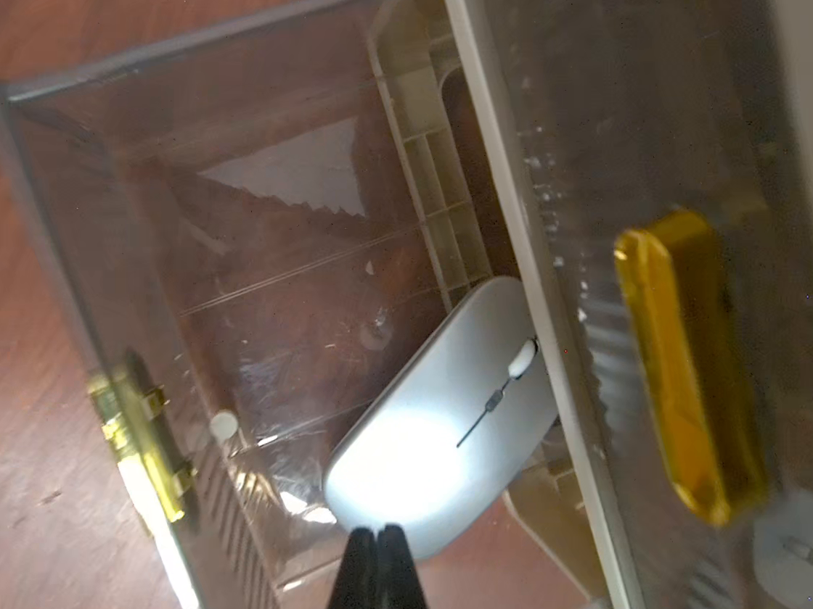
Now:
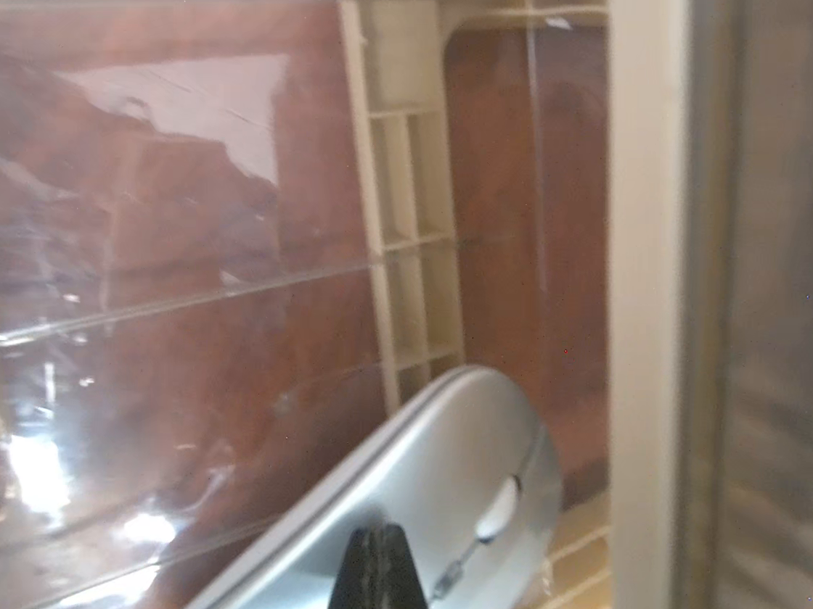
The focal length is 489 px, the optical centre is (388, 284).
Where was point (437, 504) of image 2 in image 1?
[471, 346]
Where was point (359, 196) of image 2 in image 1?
[407, 188]
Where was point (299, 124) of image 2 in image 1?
[366, 155]
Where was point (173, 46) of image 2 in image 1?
[297, 131]
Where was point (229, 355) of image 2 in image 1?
[347, 291]
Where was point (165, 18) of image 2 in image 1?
[291, 118]
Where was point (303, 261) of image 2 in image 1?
[380, 232]
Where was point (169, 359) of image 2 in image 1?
[316, 296]
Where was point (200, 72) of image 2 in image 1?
[311, 140]
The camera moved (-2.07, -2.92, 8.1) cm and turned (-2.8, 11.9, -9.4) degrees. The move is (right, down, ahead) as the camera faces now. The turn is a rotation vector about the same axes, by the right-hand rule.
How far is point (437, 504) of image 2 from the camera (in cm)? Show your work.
Match in image 1: (471, 346)
Lens distortion: small, but non-square pixels can throw off triangulation
Depth: about 10.3 cm
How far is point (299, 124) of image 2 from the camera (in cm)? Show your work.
Match in image 1: (366, 155)
Lens distortion: small, but non-square pixels can throw off triangulation
Depth: about 11.5 cm
